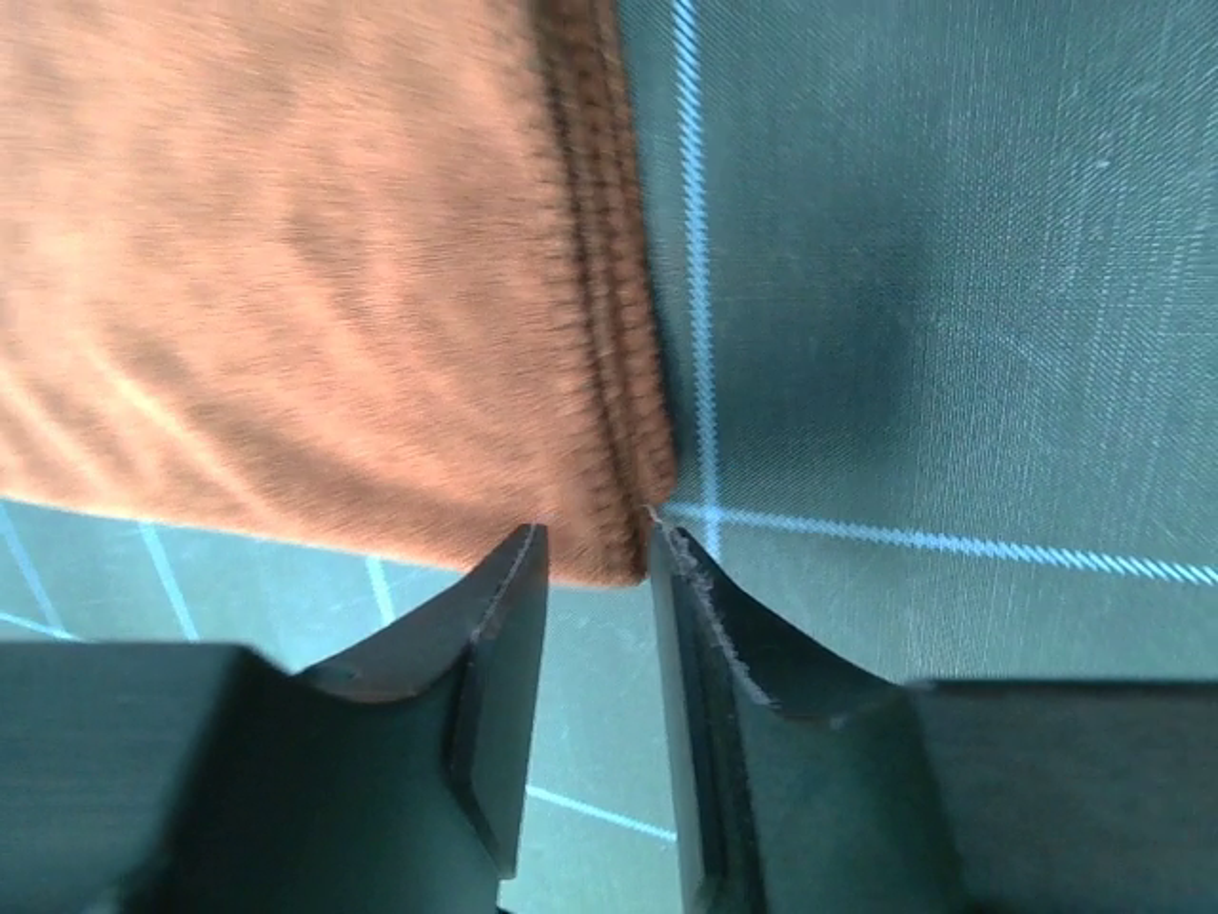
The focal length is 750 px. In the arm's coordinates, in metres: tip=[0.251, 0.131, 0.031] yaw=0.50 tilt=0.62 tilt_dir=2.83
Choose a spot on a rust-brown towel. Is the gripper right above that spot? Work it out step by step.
Rust-brown towel: at (324, 275)
Going straight down, the gripper lands at: (605, 537)
Gap right in the image ≈ -0.065 m
Gap up in the image ≈ 0.047 m
Image right, in the arm's axes = (cos(yaw), sin(yaw)) = (cos(0.50), sin(0.50)) = (0.878, 0.479)
Image up, in the arm's axes = (-sin(yaw), cos(yaw)) = (-0.479, 0.878)
Move = gap right × image right + gap up × image up = -0.065 × (0.878, 0.479) + 0.047 × (-0.479, 0.878) = (-0.080, 0.010) m
Goal = tip + move = (0.251, 0.131) + (-0.080, 0.010) = (0.171, 0.141) m
Distance to move = √((-0.080)² + 0.010²) = 0.081 m
Lined up (within 0.02 m)? 0.081 ≥ 0.02, so no
